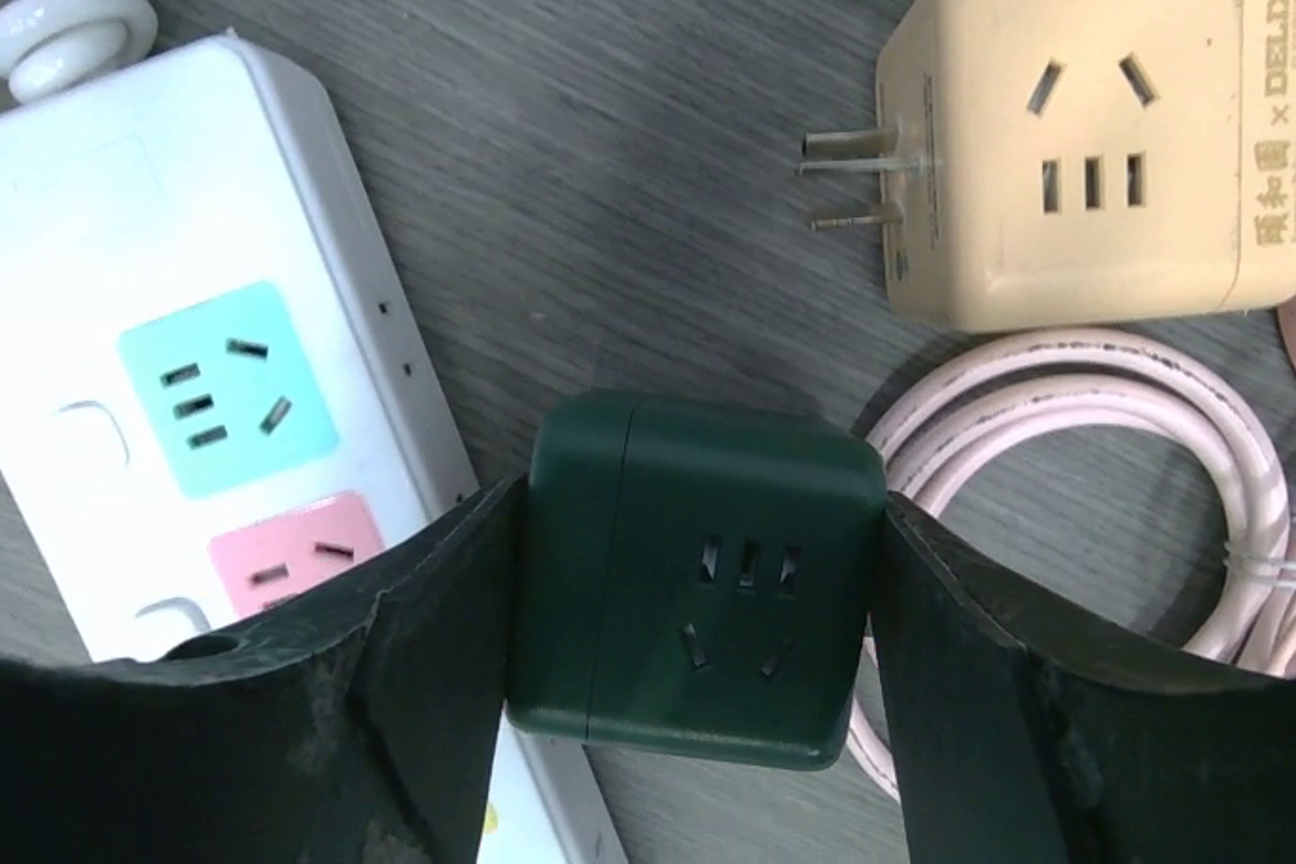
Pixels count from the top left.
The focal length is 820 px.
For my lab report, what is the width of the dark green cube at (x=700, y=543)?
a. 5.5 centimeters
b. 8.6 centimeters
a
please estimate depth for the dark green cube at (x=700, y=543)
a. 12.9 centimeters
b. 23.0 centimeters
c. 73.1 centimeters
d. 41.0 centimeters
a
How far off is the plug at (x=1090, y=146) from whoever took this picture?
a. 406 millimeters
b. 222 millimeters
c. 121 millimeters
c
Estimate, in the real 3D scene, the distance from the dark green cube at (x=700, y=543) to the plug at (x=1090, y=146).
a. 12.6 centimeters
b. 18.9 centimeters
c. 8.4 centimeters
c
